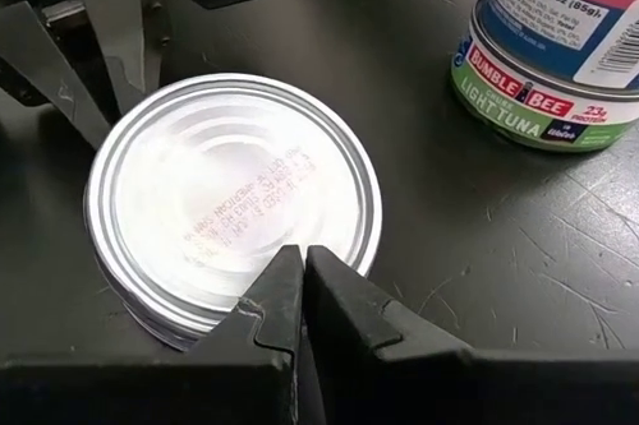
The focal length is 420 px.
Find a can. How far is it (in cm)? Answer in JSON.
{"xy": [234, 175], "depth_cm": 12.2}
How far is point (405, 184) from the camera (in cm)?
17.4
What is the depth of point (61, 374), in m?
0.034
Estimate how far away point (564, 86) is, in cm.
15.9
